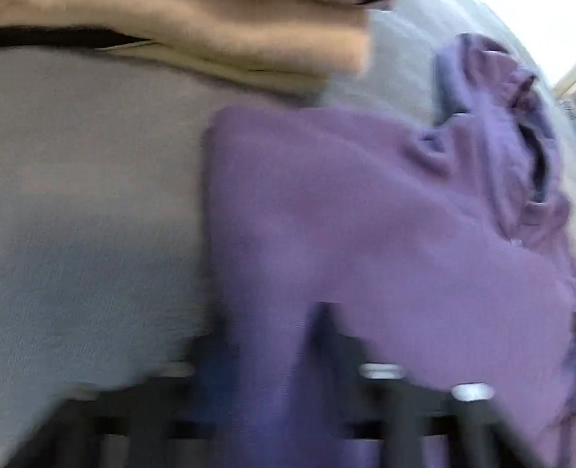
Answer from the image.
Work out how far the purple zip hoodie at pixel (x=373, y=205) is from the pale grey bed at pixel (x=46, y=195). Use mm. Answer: roughly 148 mm
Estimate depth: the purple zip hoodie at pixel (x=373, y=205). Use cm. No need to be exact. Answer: roughly 14 cm
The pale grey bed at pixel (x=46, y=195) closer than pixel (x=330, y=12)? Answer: yes
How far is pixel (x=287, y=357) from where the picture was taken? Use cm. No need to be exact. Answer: roughly 10 cm
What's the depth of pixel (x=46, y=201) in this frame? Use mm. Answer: roughly 101 mm
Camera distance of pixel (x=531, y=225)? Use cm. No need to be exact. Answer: roughly 23 cm
